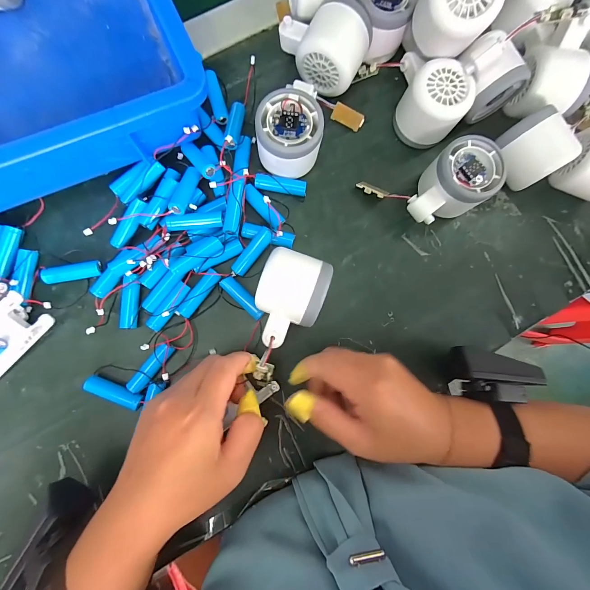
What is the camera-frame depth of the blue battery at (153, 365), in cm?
27.0
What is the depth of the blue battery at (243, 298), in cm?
28.5
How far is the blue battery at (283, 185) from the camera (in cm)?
29.9
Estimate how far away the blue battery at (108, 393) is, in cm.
26.8
